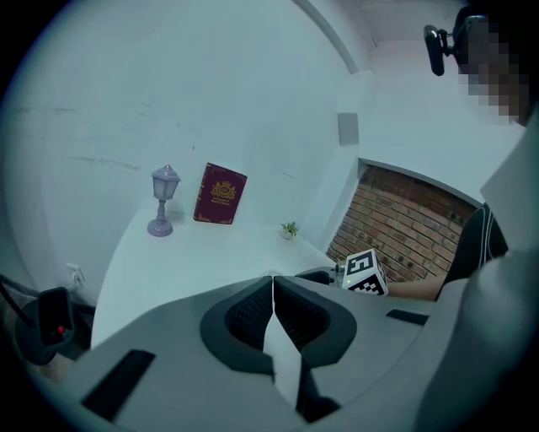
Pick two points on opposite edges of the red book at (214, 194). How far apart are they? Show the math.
Physical size: about 15.8 cm
Edge pixels: (199, 190), (238, 202)
Apparent size = sqrt((238 - 199)^2 + (202 - 190)^2) = 41 px
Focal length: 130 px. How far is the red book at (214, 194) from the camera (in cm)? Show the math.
Depth = focal length * physical size / apparent size = 130 * 15.8 / 41 = 50.1 cm
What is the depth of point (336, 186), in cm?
81.9
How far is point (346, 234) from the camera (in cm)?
91.3
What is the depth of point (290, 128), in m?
0.549
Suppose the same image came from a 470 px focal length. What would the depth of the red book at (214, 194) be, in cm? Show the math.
Depth = focal length * physical size / apparent size = 470 * 15.8 / 41 = 181.1 cm
